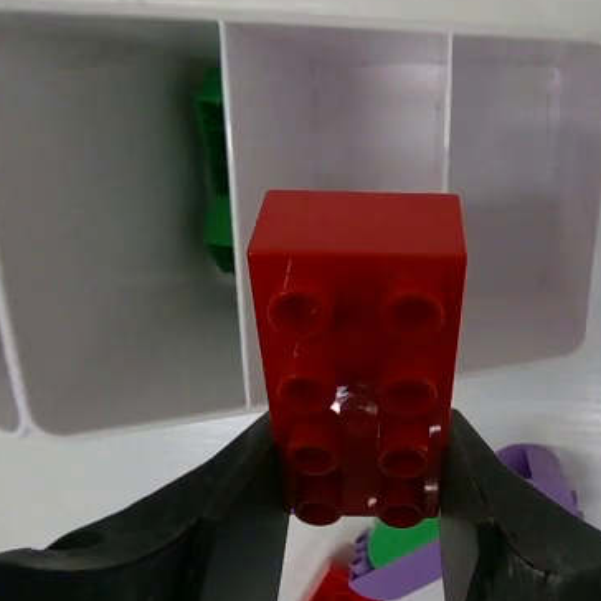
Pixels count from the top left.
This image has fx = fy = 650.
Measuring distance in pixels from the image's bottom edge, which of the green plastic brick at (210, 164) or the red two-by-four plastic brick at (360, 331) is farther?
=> the green plastic brick
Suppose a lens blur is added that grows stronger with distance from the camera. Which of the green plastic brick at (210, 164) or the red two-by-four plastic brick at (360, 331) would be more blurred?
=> the green plastic brick
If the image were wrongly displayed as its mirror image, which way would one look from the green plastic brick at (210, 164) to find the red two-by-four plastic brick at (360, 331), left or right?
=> left
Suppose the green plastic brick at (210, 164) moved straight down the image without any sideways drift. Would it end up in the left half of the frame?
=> yes
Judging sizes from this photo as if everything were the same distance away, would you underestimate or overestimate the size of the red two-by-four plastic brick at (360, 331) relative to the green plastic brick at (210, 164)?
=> overestimate
